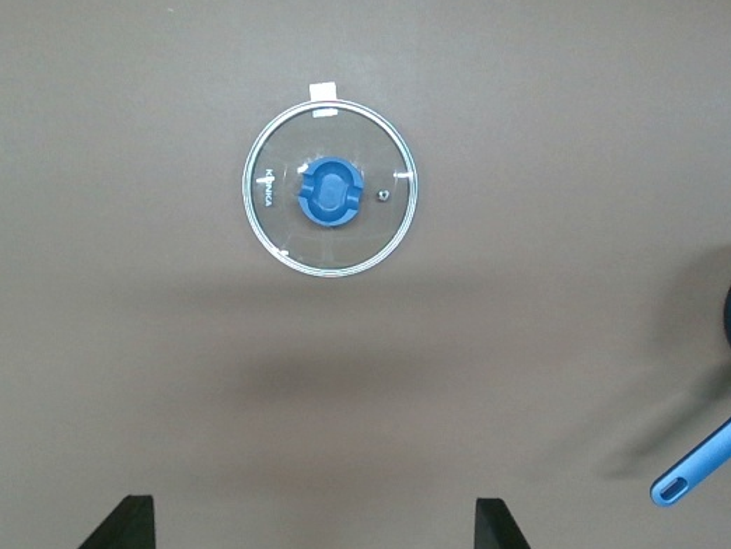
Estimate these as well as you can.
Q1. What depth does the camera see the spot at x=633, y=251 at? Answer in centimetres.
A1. About 57.0 centimetres.

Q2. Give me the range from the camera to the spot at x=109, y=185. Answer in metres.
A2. About 0.524 metres.

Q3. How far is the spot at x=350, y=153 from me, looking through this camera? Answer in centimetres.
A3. About 53.1 centimetres.

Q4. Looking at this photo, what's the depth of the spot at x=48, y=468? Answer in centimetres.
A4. About 58.2 centimetres.

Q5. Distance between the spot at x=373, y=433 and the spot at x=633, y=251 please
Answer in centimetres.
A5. About 33.7 centimetres.

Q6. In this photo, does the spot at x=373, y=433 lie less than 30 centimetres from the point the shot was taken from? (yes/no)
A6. No.

